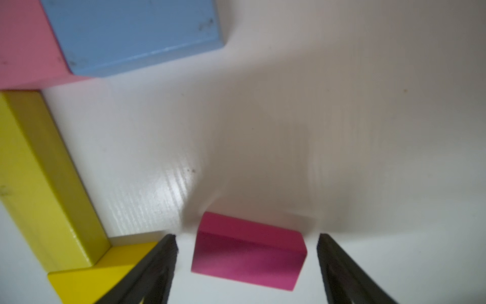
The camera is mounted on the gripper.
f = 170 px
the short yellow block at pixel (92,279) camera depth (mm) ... 98
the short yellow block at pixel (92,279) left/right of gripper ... left
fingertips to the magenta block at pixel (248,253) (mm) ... 4
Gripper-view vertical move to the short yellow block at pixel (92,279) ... down
